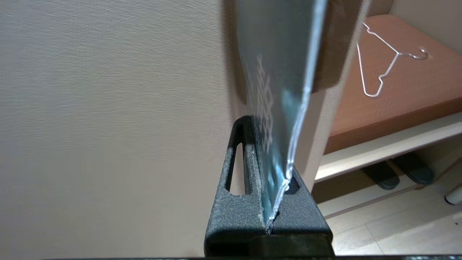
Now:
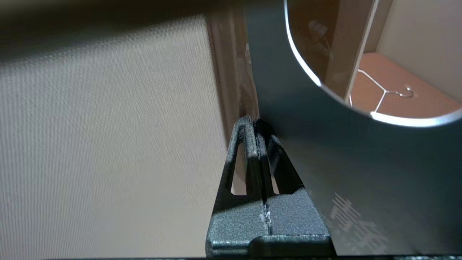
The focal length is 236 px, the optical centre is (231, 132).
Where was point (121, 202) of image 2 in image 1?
[123, 132]
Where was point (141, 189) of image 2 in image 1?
[144, 116]
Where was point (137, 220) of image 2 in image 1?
[141, 155]
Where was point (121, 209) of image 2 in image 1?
[124, 141]
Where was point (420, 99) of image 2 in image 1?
[434, 61]
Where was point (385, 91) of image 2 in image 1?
[398, 53]
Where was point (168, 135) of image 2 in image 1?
[170, 47]
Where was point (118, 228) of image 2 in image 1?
[122, 163]
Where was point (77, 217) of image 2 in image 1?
[79, 147]
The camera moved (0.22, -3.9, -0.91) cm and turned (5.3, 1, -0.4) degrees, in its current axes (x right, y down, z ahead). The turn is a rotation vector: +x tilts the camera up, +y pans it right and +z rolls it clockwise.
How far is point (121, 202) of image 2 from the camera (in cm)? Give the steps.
Same point in image 1: (123, 132)
Lens distortion: small
Without the rotation = (123, 132) rotated by (-5.3, -1, 0.4) degrees = (117, 153)
Parallax in y = 153 - 202 = -49 px
Pixels from centre = 153 - 132 = 21 px
Depth = (focal length × move down - pixels from centre × move ahead) / parallax = (236 × (-3.9) - 21 × (-0.91)) / (-49) = (-920.4 - (-19.11)) / (-49) = -901.29 / (-49) = 18.4 cm
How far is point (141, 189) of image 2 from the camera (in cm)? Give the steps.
Same point in image 1: (144, 116)
Lens distortion: small
Without the rotation = (144, 116) rotated by (-5.3, -1, 0.4) degrees = (140, 137)
Parallax in y = 137 - 189 = -52 px
Pixels from centre = 137 - 132 = 5 px
Depth = (focal length × move down - pixels from centre × move ahead) / parallax = (236 × (-3.9) - 5 × (-0.91)) / (-52) = (-920.4 - (-4.55)) / (-52) = -915.85 / (-52) = 17.6 cm
